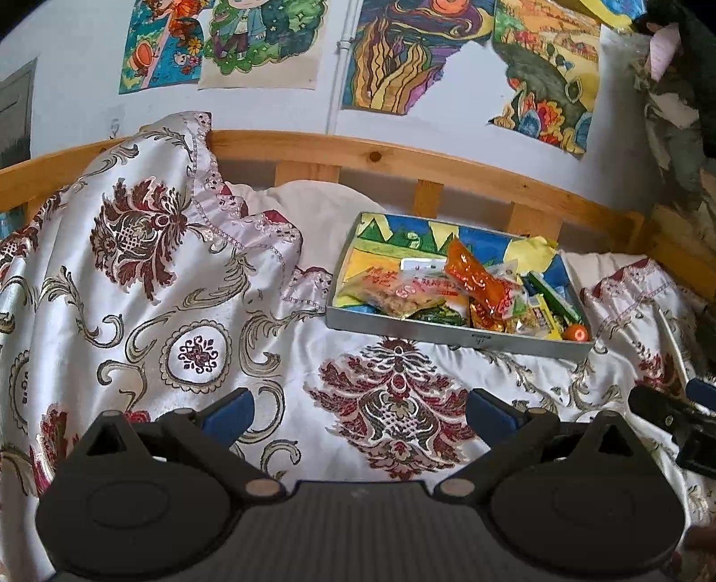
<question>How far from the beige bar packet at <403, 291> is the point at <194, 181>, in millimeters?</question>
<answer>Straight line: 357 mm.</answer>
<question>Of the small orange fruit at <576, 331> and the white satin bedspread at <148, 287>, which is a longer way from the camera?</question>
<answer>The farther one is the small orange fruit.</answer>
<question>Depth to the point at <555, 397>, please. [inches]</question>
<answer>That's 12.8 in.</answer>
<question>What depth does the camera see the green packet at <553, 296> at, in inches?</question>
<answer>Looks like 16.8 in.</answer>
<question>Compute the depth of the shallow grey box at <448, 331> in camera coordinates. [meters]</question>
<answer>Around 0.376 m.</answer>
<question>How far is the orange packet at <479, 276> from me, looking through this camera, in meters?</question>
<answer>About 0.395 m from the camera.</answer>
